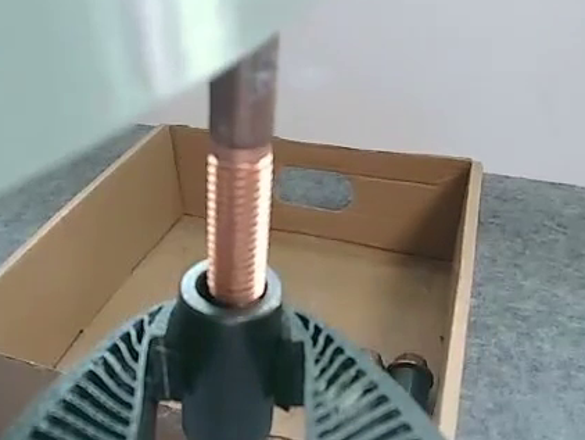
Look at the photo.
**Question:** Give the depth of the spot at pixel 474,181 relative to the camera.
(A) 62.2 cm
(B) 122.4 cm
(C) 31.6 cm
**Answer:** (C) 31.6 cm

**Question:** The spot at pixel 460,121 or the spot at pixel 344,372: which one is nearer the camera?
(A) the spot at pixel 460,121
(B) the spot at pixel 344,372
**Answer:** (B) the spot at pixel 344,372

**Question:** Let me know how far beyond the spot at pixel 241,310 the spot at pixel 441,322 sits along the viewing direction.
(A) 6.6 cm
(B) 12.2 cm
(C) 22.4 cm
(D) 3.6 cm
**Answer:** (C) 22.4 cm

**Question:** How far from the camera would you say the spot at pixel 373,387 is?
(A) 9.8 cm
(B) 5.0 cm
(C) 19.1 cm
(D) 37.2 cm
**Answer:** (A) 9.8 cm

